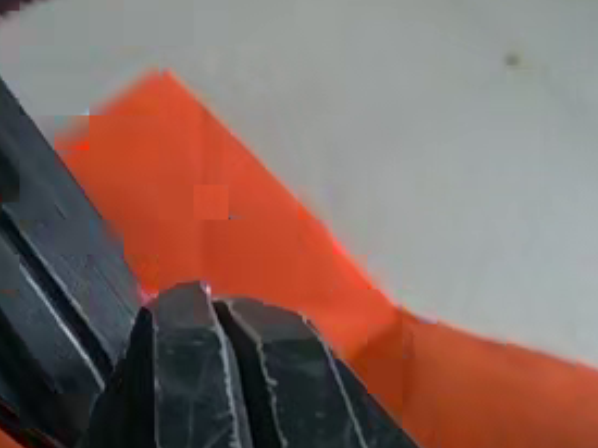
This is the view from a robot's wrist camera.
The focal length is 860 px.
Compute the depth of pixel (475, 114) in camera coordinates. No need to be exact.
It's about 8 in away.
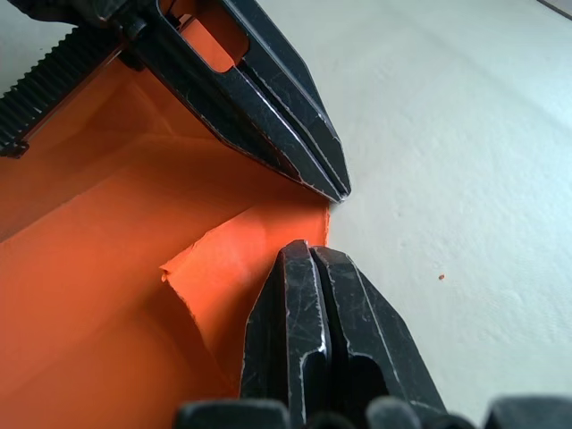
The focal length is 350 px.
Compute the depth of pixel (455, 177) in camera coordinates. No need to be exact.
It's about 5 in away.
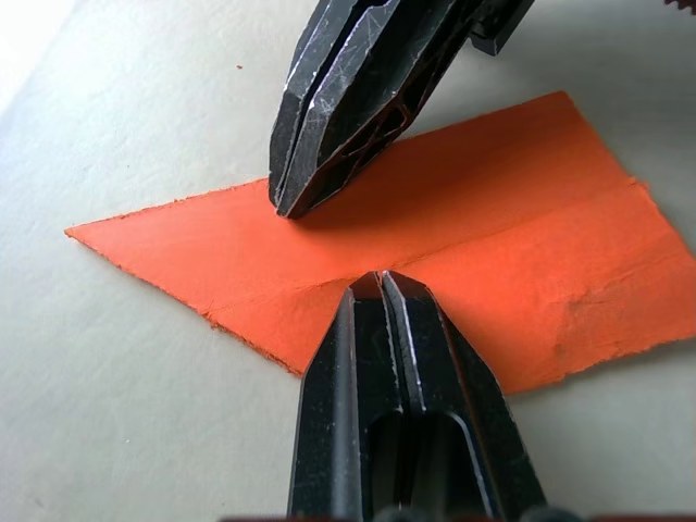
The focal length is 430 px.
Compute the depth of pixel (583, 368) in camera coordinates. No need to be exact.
It's about 3 in away.
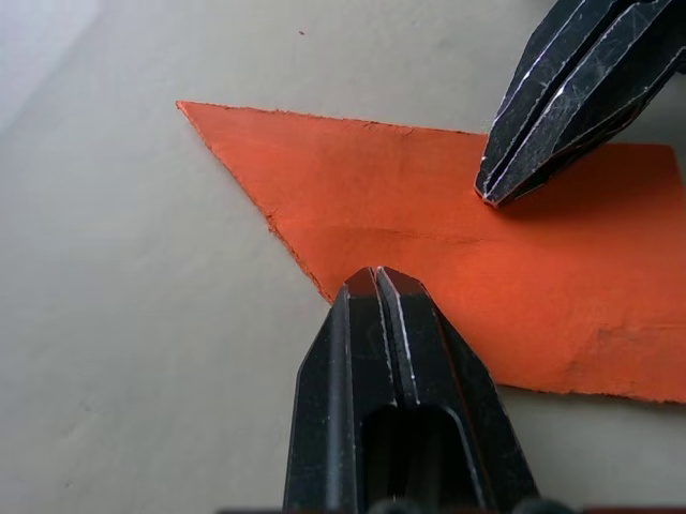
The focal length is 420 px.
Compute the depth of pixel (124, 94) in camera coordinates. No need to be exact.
It's about 5 in away.
